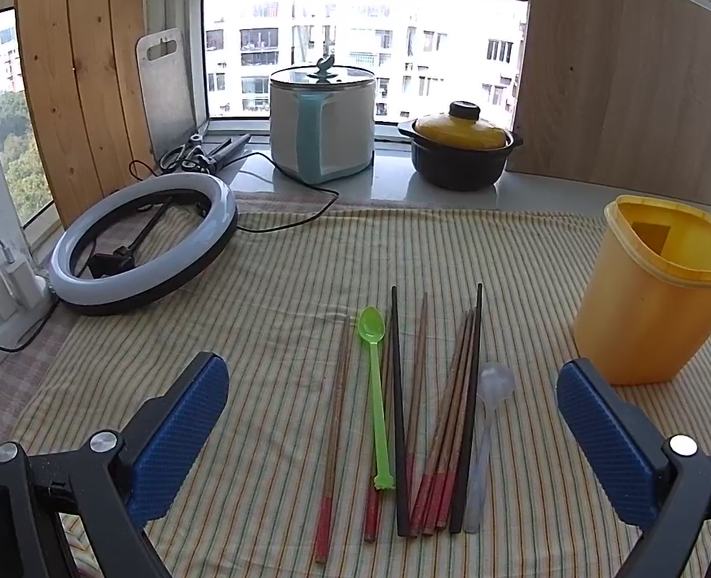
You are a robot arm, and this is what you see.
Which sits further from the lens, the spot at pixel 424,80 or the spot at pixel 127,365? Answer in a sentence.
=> Of the spot at pixel 127,365 and the spot at pixel 424,80, the one farther from the camera is the spot at pixel 424,80.
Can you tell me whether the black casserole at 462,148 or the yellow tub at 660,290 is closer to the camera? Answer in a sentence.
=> In this photo, of the black casserole at 462,148 and the yellow tub at 660,290, the one closer to the camera is the yellow tub.
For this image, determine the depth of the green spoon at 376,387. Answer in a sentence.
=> The estimated depth of the green spoon at 376,387 from the camera is 30.3 centimetres.
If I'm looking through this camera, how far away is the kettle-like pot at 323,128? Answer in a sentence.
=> In camera coordinates, the kettle-like pot at 323,128 has a depth of 51.7 centimetres.
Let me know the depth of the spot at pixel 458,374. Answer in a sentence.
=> The z-distance from the camera to the spot at pixel 458,374 is 31.8 centimetres.
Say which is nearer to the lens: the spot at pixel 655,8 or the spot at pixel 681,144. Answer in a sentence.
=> Looking at the spot at pixel 655,8 and the spot at pixel 681,144, the camera sits closer to the spot at pixel 655,8.
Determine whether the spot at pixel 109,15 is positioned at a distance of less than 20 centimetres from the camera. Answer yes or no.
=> No.
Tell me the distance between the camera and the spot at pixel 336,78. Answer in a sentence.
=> The distance from the camera to the spot at pixel 336,78 is 53.9 centimetres.
